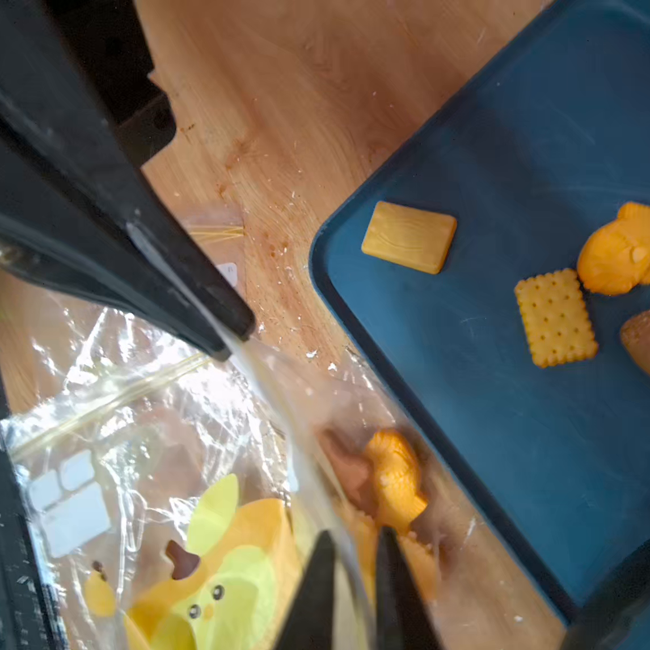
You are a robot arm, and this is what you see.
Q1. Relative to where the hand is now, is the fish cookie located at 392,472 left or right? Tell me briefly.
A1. Relative to my fingers, the fish cookie located at 392,472 is on my right.

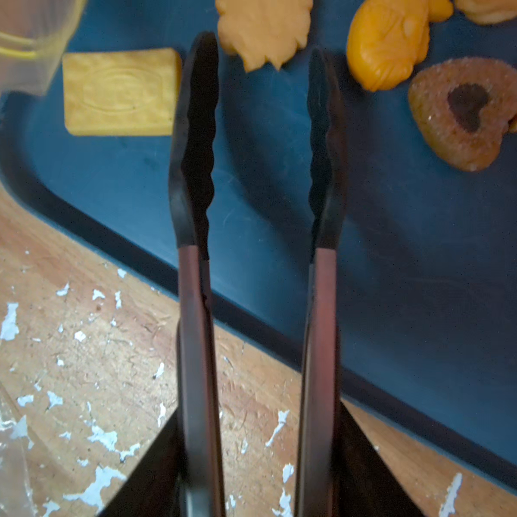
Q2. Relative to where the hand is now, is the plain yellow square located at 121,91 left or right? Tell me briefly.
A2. Relative to my fingers, the plain yellow square located at 121,91 is on my left.

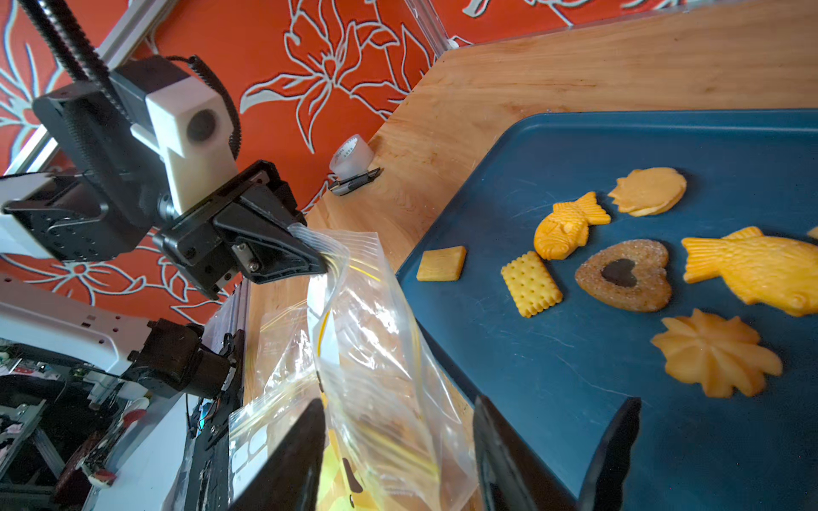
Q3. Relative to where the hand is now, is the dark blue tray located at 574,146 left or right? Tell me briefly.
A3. Relative to my fingers, the dark blue tray located at 574,146 is on my right.

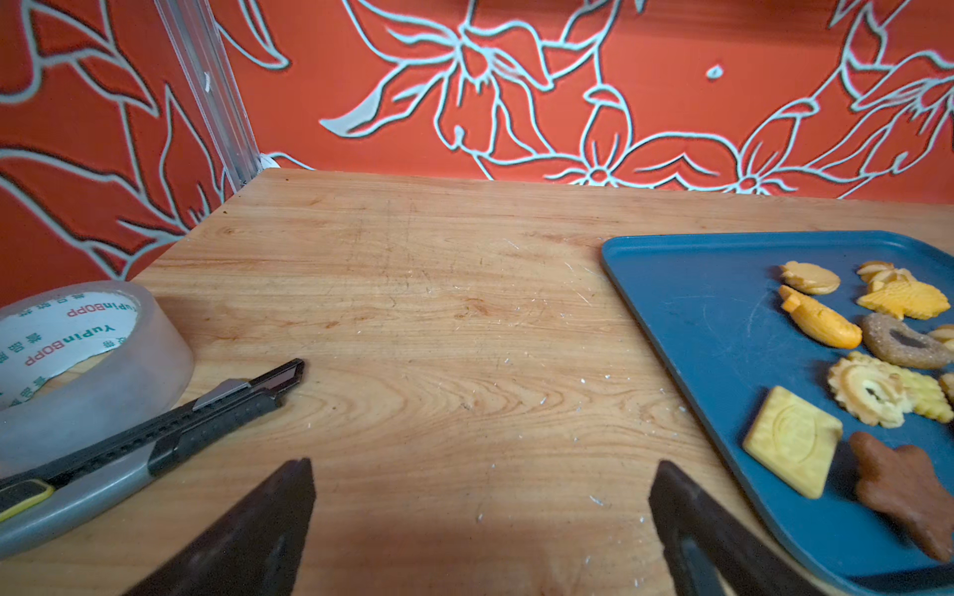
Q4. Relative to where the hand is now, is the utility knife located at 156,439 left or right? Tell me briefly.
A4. Relative to my fingers, the utility knife located at 156,439 is on my left.

